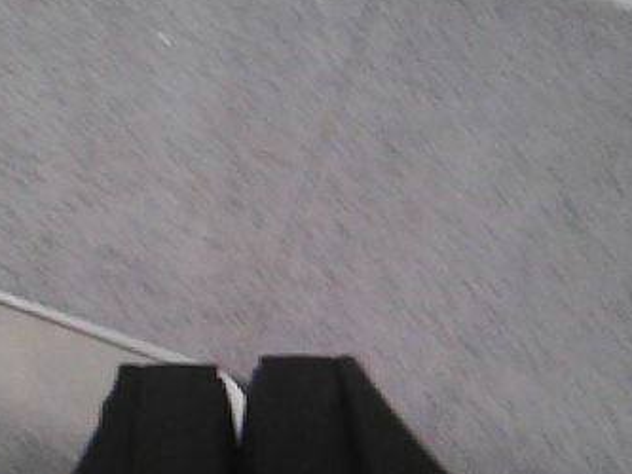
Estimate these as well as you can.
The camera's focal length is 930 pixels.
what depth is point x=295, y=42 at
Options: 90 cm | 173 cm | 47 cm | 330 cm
47 cm
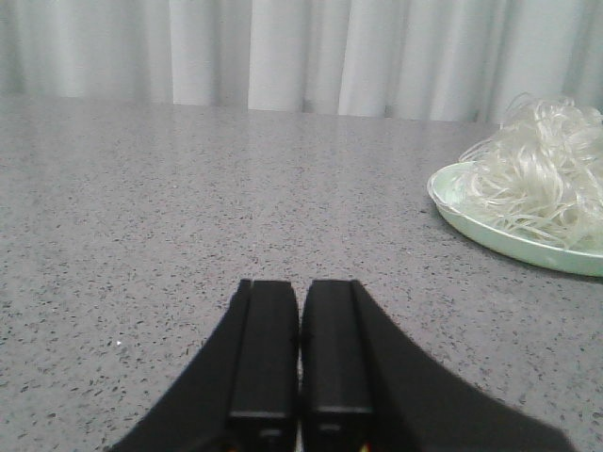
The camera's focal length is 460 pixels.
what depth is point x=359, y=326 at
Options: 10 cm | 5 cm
10 cm
